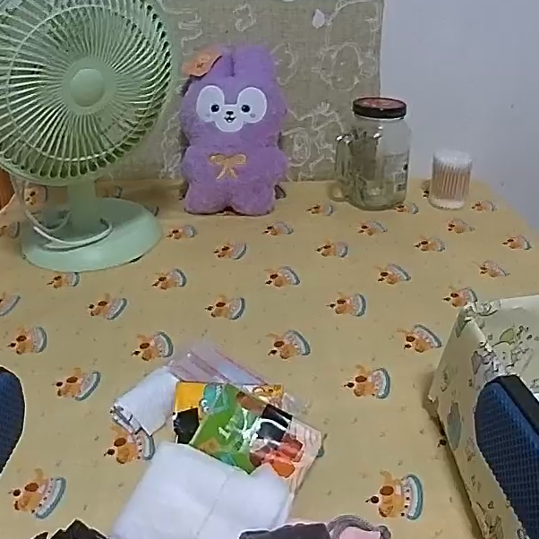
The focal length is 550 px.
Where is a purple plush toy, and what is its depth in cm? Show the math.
Pixel: (232, 111)
Edges: (233, 50), (233, 209)
Apparent span = 209 - 50 = 159 px
Real span ≈ 21.8 cm
Distance from the camera = focal length × real span / apparent span = 550 × 21.8 / 159 = 75.4 cm
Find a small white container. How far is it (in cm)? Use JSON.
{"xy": [451, 164], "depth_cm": 71.4}
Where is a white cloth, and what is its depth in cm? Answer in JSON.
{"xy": [187, 515], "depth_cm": 27.6}
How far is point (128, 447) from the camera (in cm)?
36.4
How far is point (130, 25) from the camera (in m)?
0.496
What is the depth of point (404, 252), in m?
0.619
